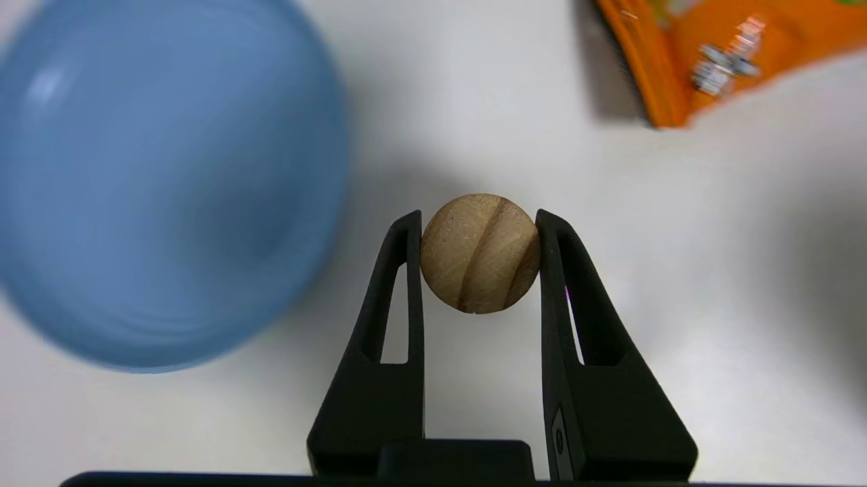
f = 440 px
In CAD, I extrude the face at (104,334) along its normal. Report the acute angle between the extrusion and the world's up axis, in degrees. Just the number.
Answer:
40
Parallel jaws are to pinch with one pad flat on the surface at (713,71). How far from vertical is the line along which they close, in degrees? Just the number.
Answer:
20
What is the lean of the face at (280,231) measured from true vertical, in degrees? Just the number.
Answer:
72
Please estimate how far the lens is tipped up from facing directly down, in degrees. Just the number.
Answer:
11
